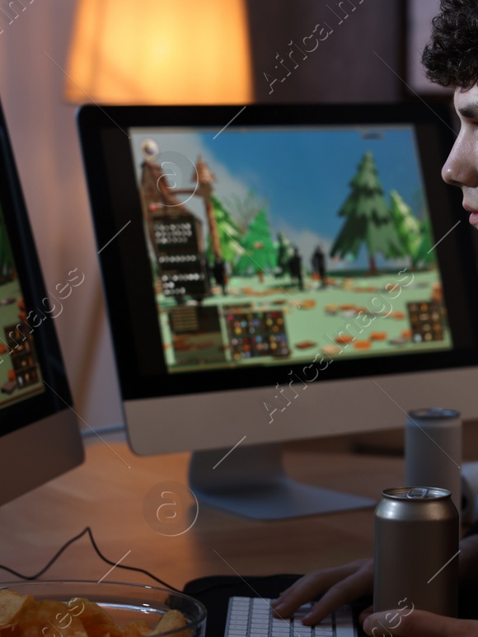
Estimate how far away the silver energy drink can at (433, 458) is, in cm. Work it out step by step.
Edges: (455, 410), (455, 507)
Physical span ≈ 12.1 cm
Apparent span = 507 − 410 = 97 px
Focal length ≈ 1170 px
Distance from the camera = focal length × physical span / apparent span = 1170 × 12.1 / 97 = 145.9 cm
